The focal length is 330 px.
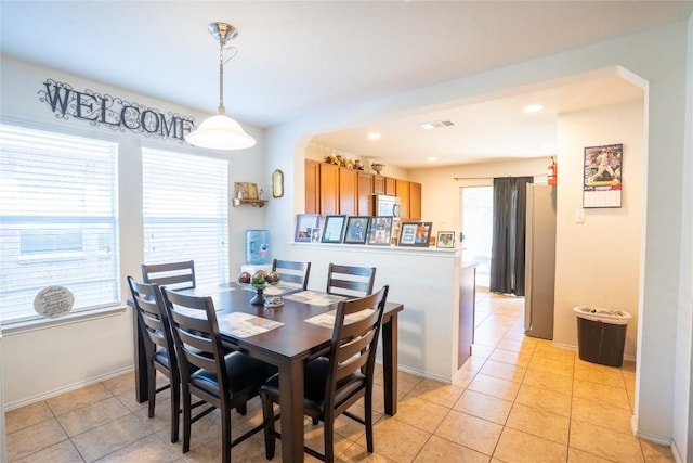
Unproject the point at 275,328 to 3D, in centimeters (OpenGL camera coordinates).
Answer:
(-39, -52, -180)

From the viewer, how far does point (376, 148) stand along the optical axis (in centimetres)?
518

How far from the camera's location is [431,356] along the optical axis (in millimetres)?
2820

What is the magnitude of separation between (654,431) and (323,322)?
6.91ft

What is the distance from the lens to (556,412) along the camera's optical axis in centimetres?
229

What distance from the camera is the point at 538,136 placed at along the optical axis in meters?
4.35

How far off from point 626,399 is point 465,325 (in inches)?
47.9

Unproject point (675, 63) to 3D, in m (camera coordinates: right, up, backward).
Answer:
(1.88, 0.96, -1.89)

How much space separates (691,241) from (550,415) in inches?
54.1

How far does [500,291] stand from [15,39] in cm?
670

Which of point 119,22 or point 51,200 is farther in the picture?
point 51,200

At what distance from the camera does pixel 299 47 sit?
219 centimetres

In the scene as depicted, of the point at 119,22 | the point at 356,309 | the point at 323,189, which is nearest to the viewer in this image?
the point at 356,309

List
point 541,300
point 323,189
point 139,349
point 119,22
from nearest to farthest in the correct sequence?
1. point 119,22
2. point 139,349
3. point 541,300
4. point 323,189

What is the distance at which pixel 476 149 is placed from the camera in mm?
5137

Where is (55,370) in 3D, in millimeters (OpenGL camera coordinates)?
(-2233, -1064, -2539)

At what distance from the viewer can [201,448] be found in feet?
6.35

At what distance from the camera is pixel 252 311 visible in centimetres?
212

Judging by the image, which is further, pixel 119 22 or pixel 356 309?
pixel 119 22

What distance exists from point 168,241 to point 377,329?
240cm

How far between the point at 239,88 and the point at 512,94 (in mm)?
2240

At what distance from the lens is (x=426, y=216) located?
7.22 metres

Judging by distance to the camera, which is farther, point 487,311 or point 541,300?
point 487,311
